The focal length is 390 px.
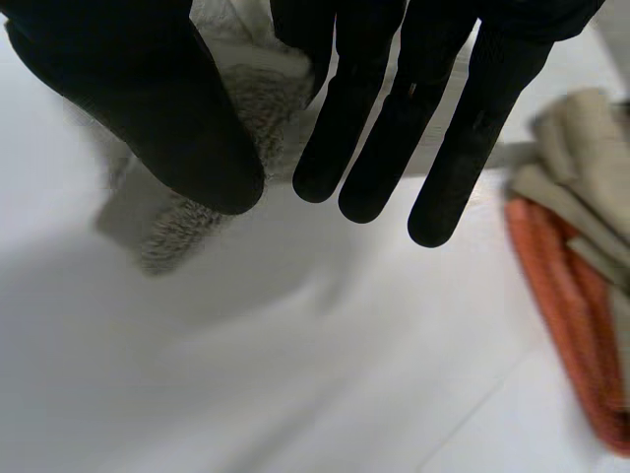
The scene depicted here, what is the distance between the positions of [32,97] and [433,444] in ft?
0.820

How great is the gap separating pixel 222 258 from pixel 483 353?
0.173m

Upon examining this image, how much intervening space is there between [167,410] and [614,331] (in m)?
0.273

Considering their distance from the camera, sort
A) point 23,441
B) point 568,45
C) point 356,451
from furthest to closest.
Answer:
point 568,45
point 356,451
point 23,441

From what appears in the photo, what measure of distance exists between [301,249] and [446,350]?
4.23 inches

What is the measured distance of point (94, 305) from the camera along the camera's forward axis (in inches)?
5.87

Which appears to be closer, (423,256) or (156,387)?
(156,387)

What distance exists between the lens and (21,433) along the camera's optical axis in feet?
0.431

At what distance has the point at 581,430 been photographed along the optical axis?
26.5 cm

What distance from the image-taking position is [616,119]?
0.245m

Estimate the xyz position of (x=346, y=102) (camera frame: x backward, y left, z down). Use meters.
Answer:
(-0.126, -0.012, -0.042)

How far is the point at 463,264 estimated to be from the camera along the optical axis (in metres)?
0.253

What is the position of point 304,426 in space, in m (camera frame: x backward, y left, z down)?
(-0.175, 0.003, 0.087)

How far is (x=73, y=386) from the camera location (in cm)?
14.0

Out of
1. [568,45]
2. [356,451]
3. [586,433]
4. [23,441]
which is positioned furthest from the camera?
[568,45]

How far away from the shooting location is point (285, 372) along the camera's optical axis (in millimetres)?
177

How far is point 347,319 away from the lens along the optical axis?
0.654ft

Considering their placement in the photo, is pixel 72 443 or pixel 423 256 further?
pixel 423 256

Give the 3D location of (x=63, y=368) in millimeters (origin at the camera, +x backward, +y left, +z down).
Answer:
(-140, 91, 49)

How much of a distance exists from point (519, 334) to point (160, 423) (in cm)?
22.9

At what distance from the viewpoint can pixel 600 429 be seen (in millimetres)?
264

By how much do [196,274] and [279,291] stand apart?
0.040 metres

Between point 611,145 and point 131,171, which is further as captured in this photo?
point 611,145
